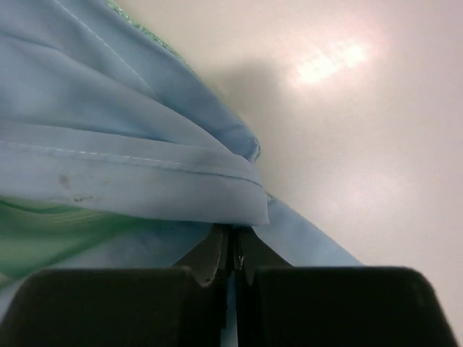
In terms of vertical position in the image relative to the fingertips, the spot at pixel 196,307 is further down.
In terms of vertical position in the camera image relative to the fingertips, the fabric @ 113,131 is further up.
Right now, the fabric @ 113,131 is 0.072 m from the gripper tips.
